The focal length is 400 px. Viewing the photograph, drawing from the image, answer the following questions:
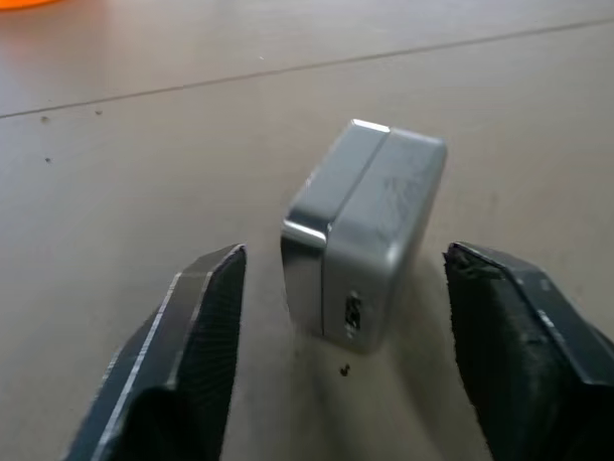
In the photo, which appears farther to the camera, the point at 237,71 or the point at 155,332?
the point at 237,71

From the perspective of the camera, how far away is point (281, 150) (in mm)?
139

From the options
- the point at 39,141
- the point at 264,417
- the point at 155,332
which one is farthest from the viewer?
the point at 39,141

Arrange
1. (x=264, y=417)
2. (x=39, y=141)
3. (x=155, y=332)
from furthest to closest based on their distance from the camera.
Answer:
(x=39, y=141) → (x=264, y=417) → (x=155, y=332)

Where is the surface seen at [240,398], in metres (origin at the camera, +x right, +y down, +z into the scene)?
(-0.015, 0.037, 0.087)

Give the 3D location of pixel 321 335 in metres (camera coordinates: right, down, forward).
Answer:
(0.003, 0.025, 0.096)

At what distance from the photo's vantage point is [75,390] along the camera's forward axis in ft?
0.287

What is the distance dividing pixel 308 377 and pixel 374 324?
0.023m

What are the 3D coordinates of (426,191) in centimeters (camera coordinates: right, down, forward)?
(2.4, -0.8, 8.0)

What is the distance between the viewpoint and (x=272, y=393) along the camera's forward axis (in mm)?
89

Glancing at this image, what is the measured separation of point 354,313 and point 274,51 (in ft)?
0.482

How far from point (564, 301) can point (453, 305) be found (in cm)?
3.1

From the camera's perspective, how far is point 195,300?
0.073 meters

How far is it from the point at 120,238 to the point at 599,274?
5.11 inches

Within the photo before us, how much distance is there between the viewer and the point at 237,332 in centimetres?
9.5

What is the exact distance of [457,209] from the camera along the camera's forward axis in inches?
4.53

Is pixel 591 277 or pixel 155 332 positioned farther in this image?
pixel 591 277

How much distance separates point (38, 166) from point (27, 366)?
75 mm

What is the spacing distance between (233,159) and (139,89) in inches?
2.54

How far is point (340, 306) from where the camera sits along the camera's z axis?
0.083 meters

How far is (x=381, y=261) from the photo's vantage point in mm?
72

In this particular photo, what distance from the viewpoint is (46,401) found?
3.42 inches
